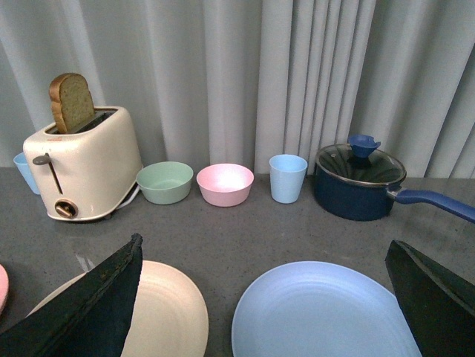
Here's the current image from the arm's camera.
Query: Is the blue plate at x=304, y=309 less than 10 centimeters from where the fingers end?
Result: Nope
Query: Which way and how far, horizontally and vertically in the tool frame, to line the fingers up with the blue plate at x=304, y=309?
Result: Right 8.0 centimeters; down 27.0 centimeters
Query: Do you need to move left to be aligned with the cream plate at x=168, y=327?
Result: Yep
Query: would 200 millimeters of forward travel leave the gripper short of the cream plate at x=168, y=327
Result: Nope
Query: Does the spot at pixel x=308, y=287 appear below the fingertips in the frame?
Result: Yep
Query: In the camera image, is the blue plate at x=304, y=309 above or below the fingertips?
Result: Below
